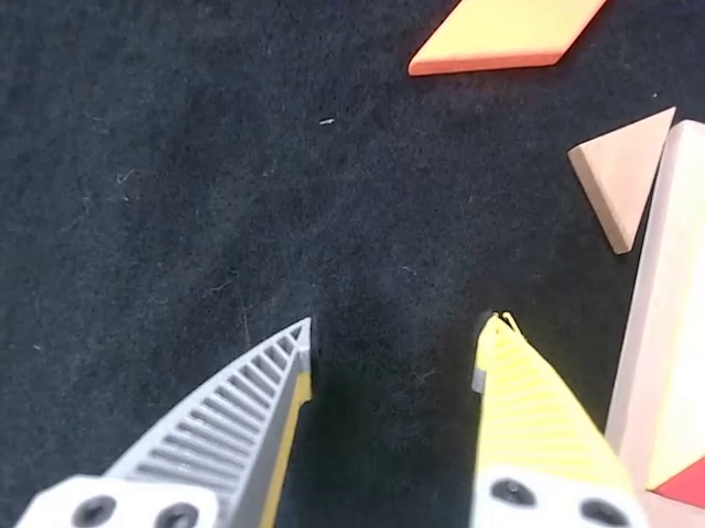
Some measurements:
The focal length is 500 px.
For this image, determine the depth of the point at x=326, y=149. 147 millimeters
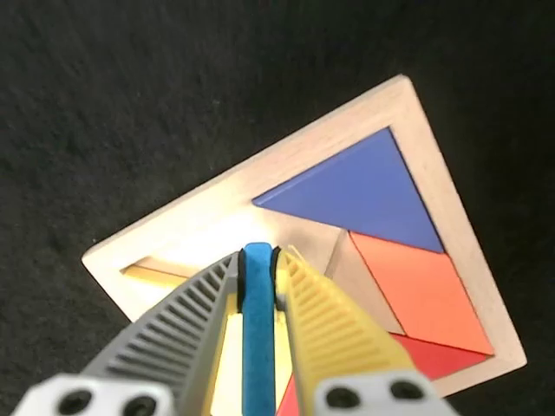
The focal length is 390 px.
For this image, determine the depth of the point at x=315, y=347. 89 millimeters
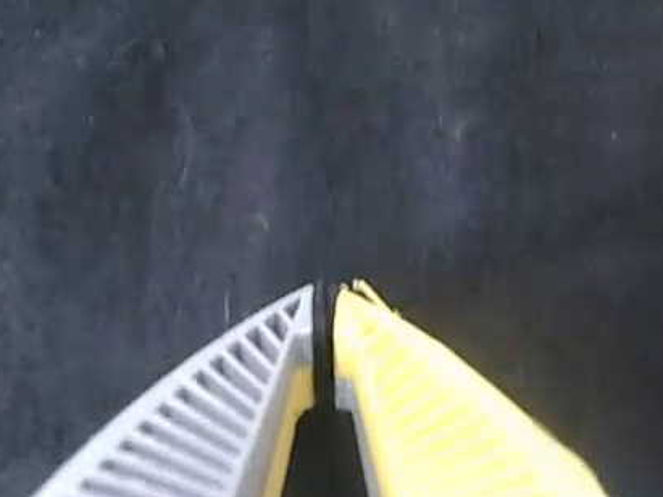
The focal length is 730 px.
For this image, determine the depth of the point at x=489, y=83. 131 millimeters
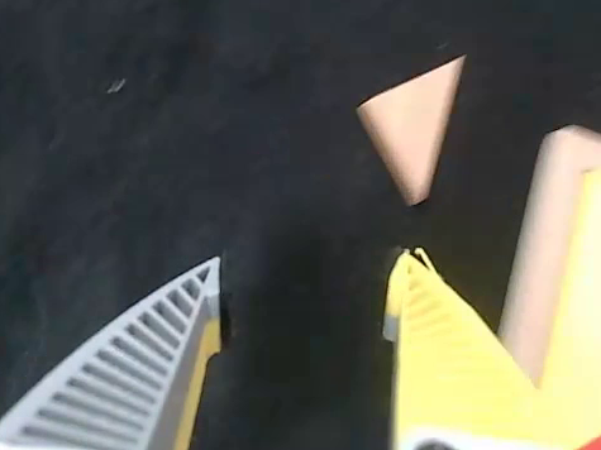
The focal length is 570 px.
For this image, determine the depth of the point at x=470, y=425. 86 millimeters
